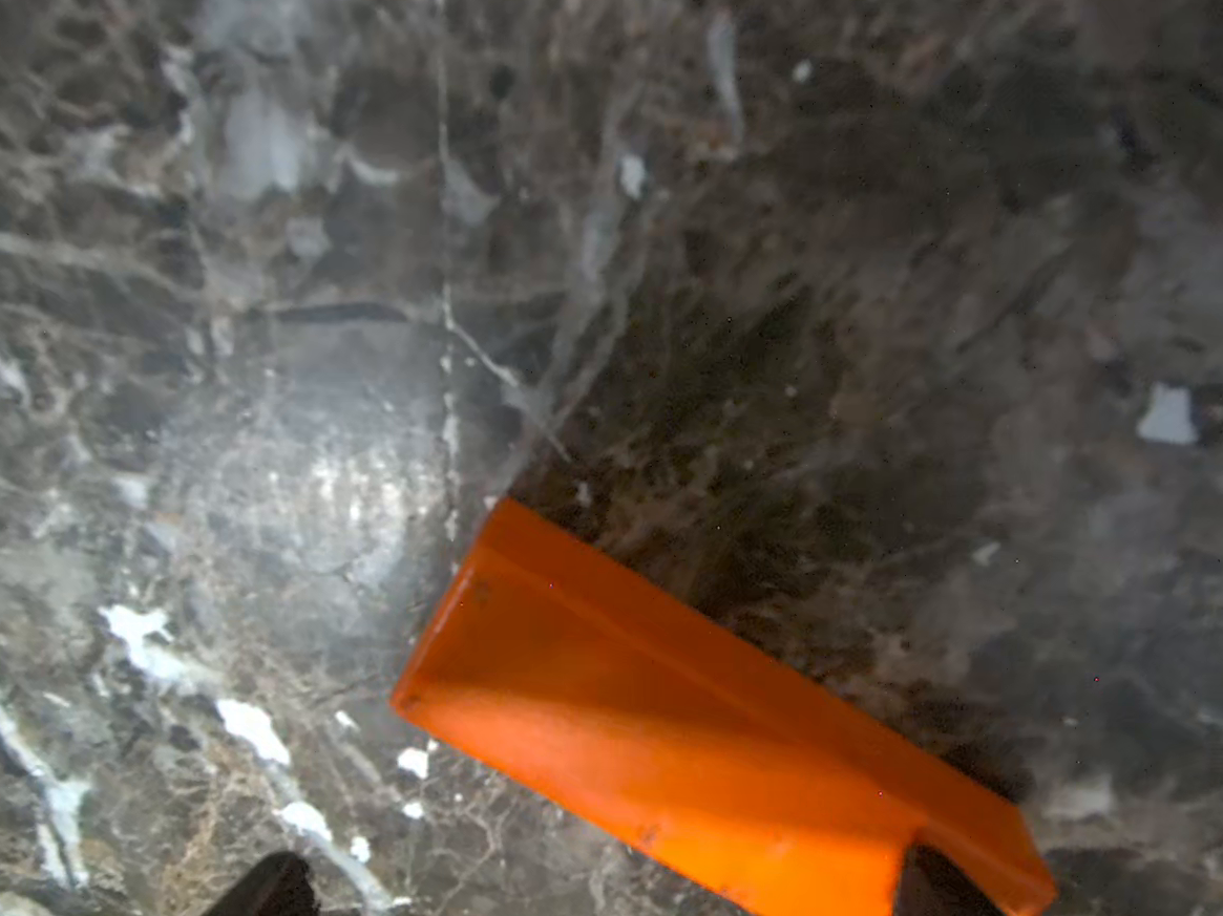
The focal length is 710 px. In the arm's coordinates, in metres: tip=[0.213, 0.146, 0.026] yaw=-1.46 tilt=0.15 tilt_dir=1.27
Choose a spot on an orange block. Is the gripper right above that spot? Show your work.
Orange block: pixel (678, 740)
Going straight down, the gripper lands at: (596, 848)
Gap right in the image ≈ 0.010 m
Gap up in the image ≈ 0.019 m
Image right, in the arm's axes = (cos(yaw), sin(yaw)) = (cos(-1.46), sin(-1.46)) = (0.111, -0.994)
Image up, in the arm's axes = (-sin(yaw), cos(yaw)) = (0.994, 0.111)
Move = gap right × image right + gap up × image up = 0.010 × (0.111, -0.994) + 0.019 × (0.994, 0.111) = (0.020, -0.008) m
New position = tip + move = (0.213, 0.146) + (0.020, -0.008) = (0.233, 0.138) m
Length of the move = √(0.020² + (-0.008)²) = 0.022 m
Lined up (within 0.02 m)? 0.022 ≥ 0.02, so no
